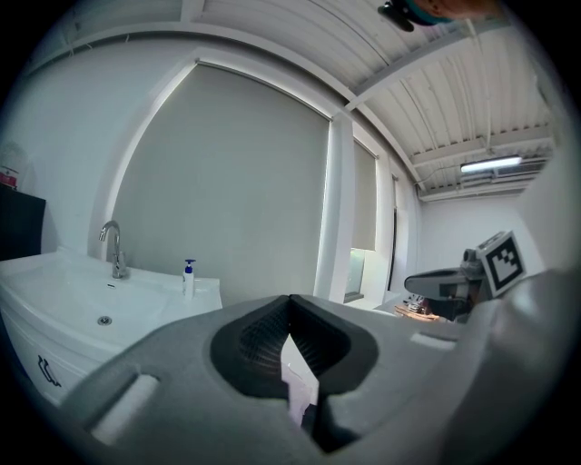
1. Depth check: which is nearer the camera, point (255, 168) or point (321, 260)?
Point (255, 168)
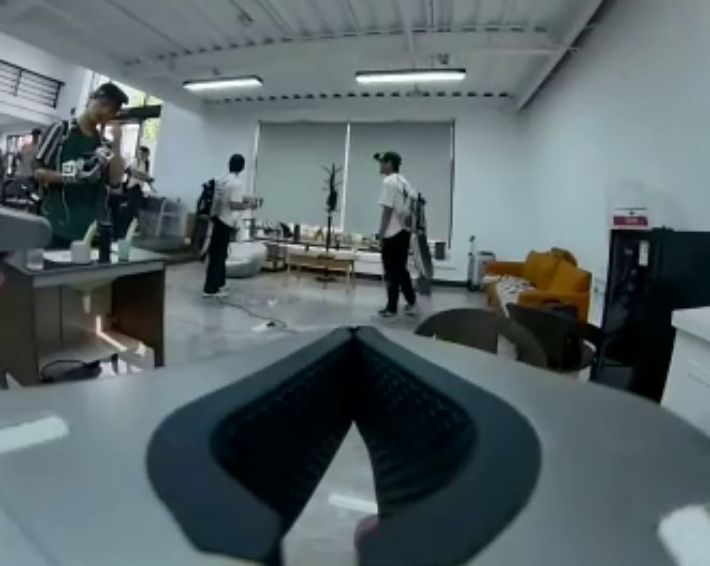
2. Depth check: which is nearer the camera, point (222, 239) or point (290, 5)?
Point (290, 5)
